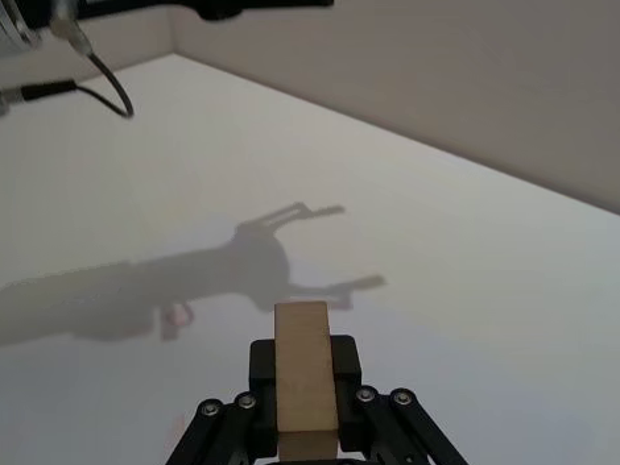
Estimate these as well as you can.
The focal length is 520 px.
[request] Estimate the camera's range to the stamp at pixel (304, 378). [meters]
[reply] 0.151m
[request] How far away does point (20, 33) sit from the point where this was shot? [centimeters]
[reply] 20.9cm
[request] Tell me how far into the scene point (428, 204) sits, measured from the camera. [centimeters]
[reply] 41.5cm
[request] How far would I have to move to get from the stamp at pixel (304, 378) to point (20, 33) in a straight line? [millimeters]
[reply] 183mm
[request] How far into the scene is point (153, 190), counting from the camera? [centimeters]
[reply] 44.6cm
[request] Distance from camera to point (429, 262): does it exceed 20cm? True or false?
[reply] True
